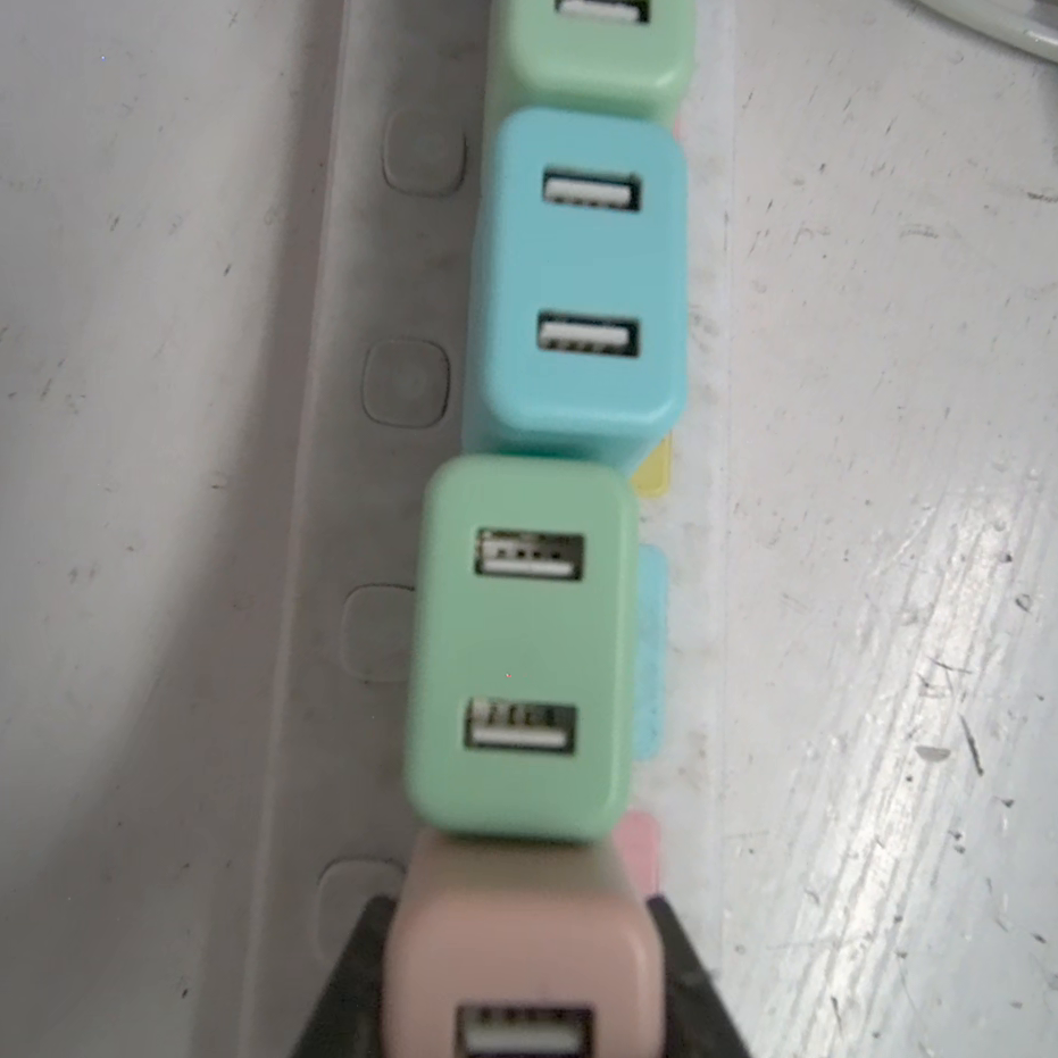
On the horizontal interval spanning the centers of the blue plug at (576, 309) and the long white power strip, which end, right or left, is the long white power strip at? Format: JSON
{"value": "left"}
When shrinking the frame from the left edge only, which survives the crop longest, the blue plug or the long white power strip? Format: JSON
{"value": "the blue plug"}
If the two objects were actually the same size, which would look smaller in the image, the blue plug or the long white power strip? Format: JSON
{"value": "the long white power strip"}
